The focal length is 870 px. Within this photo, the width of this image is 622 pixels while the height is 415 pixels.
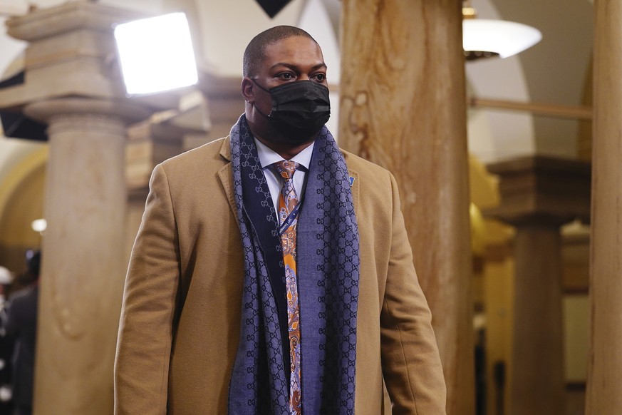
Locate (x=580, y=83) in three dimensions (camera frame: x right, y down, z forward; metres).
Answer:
(2.78, -1.28, 8.99)

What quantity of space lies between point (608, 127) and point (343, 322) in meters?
1.36

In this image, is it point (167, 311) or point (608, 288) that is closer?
point (167, 311)

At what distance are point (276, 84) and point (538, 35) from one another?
3.29m

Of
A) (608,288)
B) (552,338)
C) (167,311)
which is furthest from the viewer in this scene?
(552,338)

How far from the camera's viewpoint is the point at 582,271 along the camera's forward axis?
45.2ft

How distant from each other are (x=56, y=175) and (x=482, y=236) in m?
11.5

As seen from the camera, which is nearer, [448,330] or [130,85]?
[448,330]

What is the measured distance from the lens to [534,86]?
29.2 feet

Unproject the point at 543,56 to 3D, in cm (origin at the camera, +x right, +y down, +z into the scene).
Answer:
(233, -151, 874)

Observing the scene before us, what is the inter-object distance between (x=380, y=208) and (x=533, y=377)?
7099 millimetres

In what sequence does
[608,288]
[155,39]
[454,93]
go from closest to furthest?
[608,288]
[454,93]
[155,39]

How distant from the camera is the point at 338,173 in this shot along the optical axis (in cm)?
241

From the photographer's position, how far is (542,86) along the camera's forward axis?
8945mm

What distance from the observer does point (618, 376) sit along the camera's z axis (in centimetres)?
296

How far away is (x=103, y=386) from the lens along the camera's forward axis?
5.95m

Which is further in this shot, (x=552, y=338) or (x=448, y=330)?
(x=552, y=338)

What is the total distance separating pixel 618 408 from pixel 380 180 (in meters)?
1.17

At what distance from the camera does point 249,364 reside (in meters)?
2.25

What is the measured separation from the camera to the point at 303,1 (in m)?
8.84

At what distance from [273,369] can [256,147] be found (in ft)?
2.09

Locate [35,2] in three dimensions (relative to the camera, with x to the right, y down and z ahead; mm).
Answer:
(-3065, -2283, 9711)

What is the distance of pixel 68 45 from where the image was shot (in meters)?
6.04
